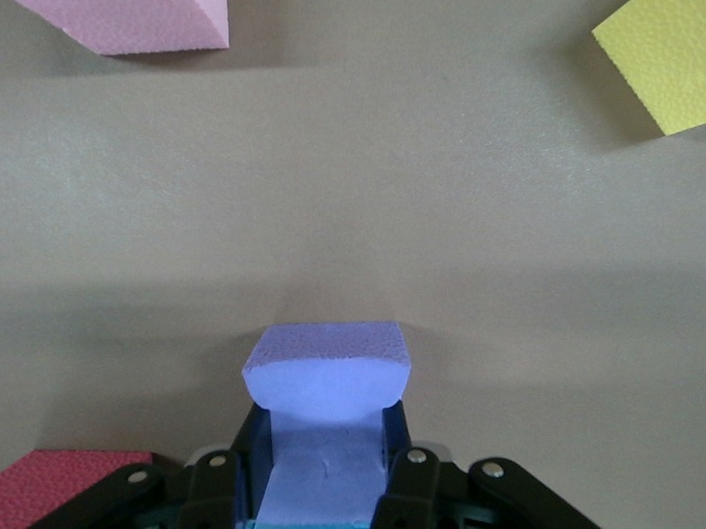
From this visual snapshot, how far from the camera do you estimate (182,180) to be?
19.8 cm

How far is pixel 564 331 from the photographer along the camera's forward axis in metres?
0.206

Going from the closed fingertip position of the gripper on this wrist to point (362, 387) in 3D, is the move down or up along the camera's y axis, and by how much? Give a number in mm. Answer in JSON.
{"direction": "up", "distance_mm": 19}

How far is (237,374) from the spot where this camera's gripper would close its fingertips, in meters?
0.064

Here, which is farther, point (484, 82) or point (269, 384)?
point (484, 82)

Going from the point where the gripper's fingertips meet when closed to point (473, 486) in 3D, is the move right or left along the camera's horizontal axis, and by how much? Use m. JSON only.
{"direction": "right", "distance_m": 0.041}

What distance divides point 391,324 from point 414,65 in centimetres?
11.9

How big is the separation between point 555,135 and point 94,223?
0.220m

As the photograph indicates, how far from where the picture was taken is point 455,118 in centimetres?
19.6

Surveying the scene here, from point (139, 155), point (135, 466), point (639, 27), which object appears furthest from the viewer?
point (139, 155)

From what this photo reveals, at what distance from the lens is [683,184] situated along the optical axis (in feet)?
0.653

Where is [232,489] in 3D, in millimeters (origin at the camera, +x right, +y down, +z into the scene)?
(-30, 54, 102)

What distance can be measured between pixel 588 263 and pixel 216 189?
17.9cm

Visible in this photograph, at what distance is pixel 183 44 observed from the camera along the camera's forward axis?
7.34 inches

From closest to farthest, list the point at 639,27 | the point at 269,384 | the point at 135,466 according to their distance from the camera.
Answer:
the point at 135,466 < the point at 269,384 < the point at 639,27

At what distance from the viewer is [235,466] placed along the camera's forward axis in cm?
11.3

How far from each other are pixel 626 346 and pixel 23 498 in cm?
27.9

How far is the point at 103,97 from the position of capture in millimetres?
194

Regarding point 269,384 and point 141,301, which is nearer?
point 269,384

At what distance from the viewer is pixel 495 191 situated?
0.199 m

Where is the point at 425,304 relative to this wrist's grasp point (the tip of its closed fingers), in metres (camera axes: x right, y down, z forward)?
(0.044, -0.041, 0.041)

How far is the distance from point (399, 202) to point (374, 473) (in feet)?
0.378

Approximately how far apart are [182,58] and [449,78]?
4.80 inches

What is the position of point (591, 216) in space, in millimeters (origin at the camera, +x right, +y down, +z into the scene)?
(112, -24, 200)

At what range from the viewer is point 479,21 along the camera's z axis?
192mm

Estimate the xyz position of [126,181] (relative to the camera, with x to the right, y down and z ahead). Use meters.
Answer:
(-0.107, -0.040, 0.198)
